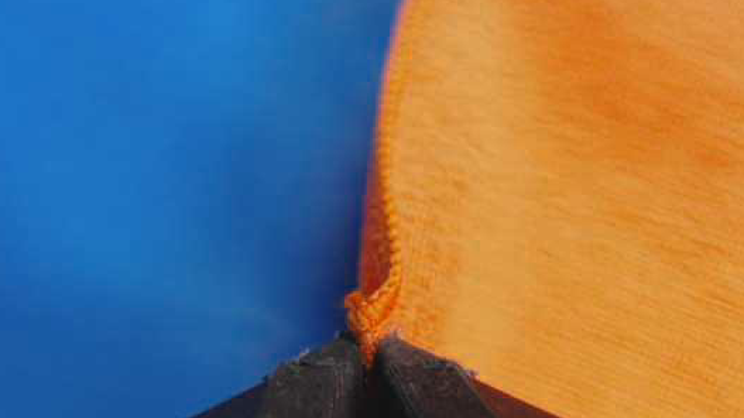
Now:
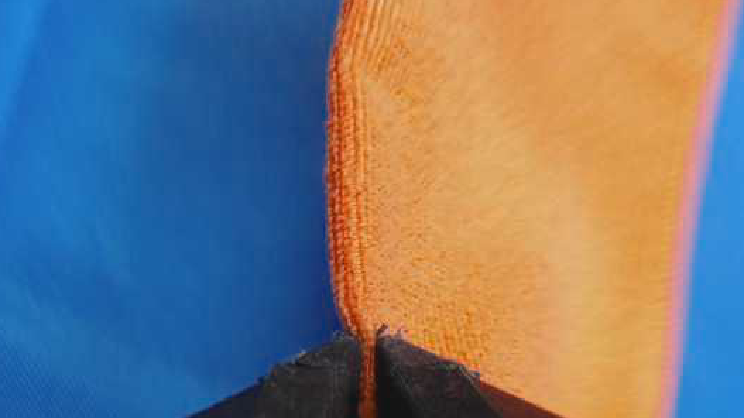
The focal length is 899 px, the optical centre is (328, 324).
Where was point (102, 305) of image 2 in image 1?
out of view
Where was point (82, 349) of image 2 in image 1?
out of view
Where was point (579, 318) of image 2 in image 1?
out of view
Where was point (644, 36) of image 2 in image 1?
out of view
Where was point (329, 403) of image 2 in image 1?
on the gripper
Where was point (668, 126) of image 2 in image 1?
out of view
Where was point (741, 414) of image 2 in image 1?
out of view
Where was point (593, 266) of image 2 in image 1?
out of view
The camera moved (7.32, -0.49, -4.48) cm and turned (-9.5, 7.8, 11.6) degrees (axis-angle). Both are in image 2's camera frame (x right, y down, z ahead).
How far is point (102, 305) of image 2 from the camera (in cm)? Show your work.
Same point in image 1: out of view, so can't triangulate
Estimated depth ≈ 27.3 cm
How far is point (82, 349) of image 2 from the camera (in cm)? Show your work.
Same point in image 1: out of view, so can't triangulate
Estimated depth ≈ 27.1 cm
